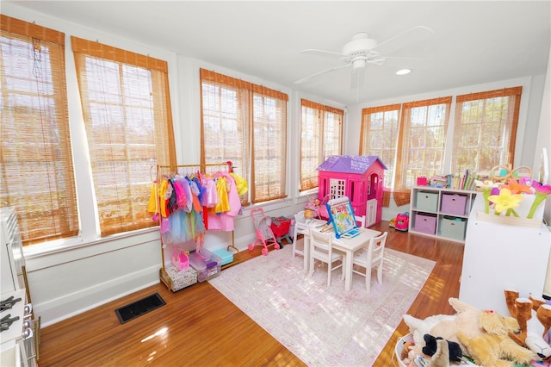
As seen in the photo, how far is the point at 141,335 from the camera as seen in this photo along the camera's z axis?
1889 millimetres

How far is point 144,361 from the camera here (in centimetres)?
166

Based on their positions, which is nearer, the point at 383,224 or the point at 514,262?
the point at 514,262

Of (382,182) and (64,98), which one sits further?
(382,182)

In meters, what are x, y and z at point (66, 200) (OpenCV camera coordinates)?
(-1.87, 0.15, 2.08)

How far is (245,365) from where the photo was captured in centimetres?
162

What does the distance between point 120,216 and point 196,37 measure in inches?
76.1

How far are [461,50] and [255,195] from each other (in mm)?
3002

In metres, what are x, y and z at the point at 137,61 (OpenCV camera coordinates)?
(-1.39, -1.22, 2.33)

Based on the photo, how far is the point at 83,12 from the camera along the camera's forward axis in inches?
73.0

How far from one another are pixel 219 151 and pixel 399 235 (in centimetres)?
336

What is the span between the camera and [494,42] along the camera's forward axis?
7.50 feet

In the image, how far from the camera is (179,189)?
94.0 inches

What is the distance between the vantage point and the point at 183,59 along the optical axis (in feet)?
8.89

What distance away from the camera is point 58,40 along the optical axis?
193 centimetres

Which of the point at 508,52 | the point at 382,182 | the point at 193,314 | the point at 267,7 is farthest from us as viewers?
the point at 382,182

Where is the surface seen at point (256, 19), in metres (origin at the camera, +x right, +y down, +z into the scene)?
(-0.16, -1.36, 1.93)

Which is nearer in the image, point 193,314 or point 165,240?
point 193,314

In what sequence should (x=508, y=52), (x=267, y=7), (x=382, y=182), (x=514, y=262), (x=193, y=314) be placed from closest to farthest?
1. (x=514, y=262)
2. (x=267, y=7)
3. (x=193, y=314)
4. (x=508, y=52)
5. (x=382, y=182)

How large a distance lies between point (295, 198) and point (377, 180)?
5.44 feet

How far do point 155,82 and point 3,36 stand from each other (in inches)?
41.6

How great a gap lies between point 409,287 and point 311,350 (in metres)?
1.43

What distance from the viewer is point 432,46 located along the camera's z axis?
7.80ft
